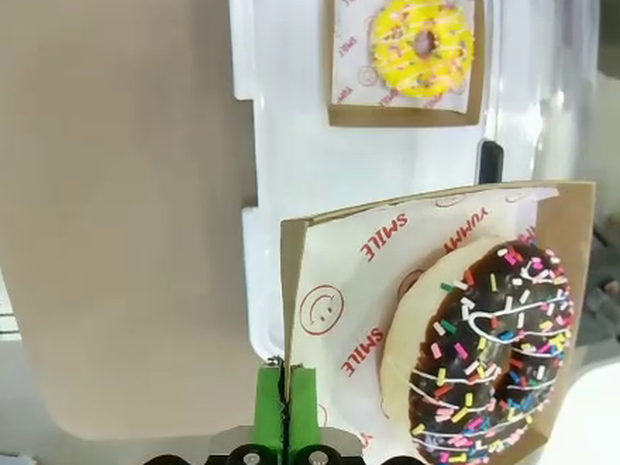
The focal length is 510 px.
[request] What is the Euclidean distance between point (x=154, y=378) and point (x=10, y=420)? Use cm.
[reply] Just about 151.6 centimeters.
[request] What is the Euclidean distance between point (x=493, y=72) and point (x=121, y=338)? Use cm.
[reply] Just about 47.1 centimeters.
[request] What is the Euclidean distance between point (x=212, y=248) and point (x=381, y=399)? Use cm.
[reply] Just about 34.6 centimeters.
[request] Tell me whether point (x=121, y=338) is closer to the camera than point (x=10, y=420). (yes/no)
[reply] Yes
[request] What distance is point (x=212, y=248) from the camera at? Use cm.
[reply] The depth is 49.7 centimeters.
